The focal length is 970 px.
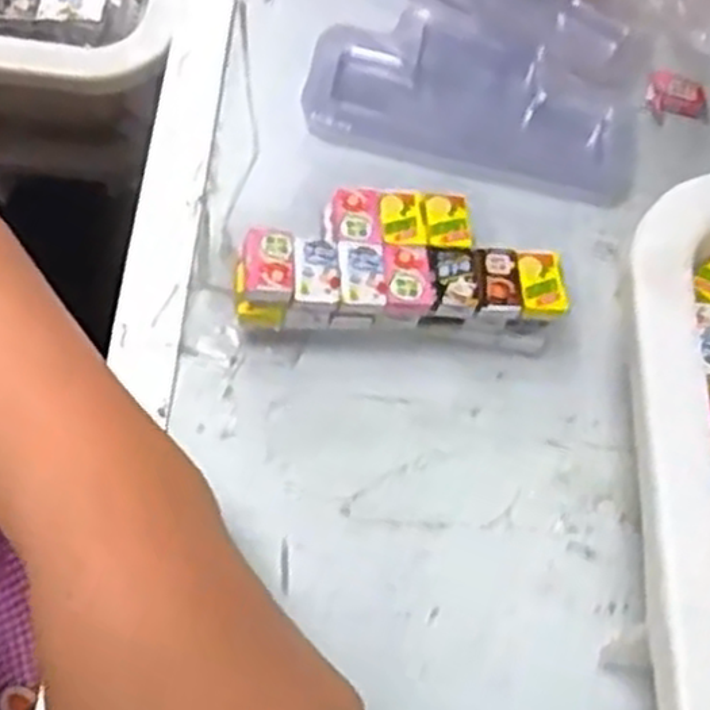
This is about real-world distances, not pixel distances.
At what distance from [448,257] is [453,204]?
2.5 centimetres

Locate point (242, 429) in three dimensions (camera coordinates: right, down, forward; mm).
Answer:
(-40, 26, 348)

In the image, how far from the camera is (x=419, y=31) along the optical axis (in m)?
0.436

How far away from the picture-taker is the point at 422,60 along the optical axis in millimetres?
429

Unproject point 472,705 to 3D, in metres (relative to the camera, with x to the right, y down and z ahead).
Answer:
(0.037, 0.110, 0.313)

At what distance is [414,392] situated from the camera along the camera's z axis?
0.365 meters

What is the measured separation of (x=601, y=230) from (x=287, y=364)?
15.0 centimetres

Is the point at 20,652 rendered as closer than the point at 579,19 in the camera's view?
Yes

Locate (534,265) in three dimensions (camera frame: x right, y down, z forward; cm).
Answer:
(6.7, -3.3, 36.2)

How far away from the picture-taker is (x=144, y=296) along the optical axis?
36.0 cm

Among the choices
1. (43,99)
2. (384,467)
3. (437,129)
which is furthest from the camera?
(43,99)

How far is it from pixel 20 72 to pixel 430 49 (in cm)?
20.9

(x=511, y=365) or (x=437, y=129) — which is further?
(x=437, y=129)

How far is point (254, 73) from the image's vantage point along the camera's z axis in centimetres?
42.9

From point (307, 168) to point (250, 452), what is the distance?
0.131 meters

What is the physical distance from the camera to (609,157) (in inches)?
16.57

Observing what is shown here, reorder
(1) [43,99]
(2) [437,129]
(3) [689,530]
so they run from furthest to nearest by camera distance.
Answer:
(1) [43,99]
(2) [437,129]
(3) [689,530]

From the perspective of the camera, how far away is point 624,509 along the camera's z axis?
1.162 ft

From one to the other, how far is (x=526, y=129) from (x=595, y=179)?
39 mm

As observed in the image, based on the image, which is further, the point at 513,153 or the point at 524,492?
the point at 513,153

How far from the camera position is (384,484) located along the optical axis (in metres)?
0.347

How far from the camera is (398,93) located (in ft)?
1.386

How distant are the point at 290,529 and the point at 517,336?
115 mm
